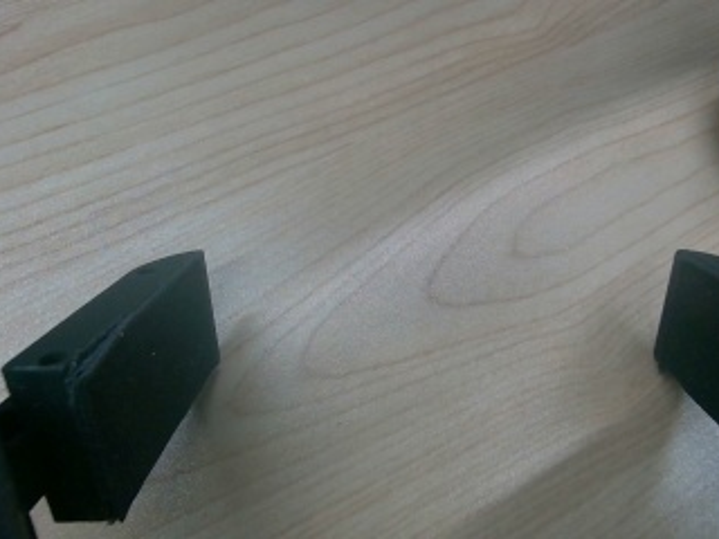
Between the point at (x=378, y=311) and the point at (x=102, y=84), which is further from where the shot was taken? point at (x=102, y=84)
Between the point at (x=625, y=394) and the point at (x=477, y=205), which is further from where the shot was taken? point at (x=477, y=205)
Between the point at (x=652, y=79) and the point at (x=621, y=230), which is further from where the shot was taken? point at (x=652, y=79)
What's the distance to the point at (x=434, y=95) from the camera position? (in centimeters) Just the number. 15.7
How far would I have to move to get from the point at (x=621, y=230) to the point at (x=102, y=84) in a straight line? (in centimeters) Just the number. 17.0
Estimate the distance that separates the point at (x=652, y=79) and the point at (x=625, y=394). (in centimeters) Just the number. 10.8
